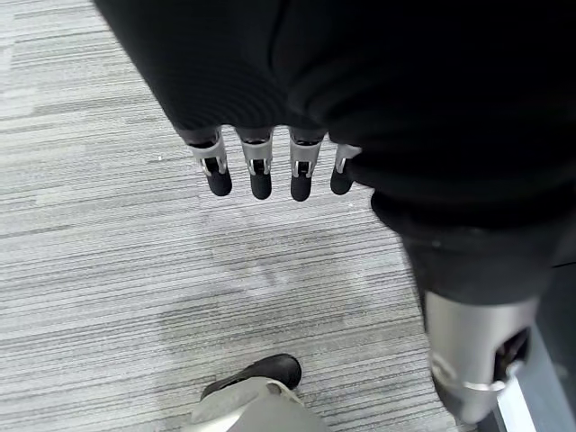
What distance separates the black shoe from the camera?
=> 21 inches.
